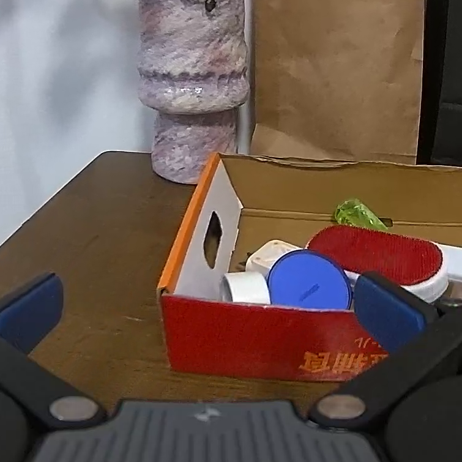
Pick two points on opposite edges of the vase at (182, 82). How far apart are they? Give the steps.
Real size: about 12.5 cm
Edge pixels: (138, 83), (247, 81)
Size in pixels = sqrt((247 - 138)^2 + (83 - 81)^2) = 109 px
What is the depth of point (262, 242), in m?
0.43
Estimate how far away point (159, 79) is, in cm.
49.8
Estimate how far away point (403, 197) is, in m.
0.45
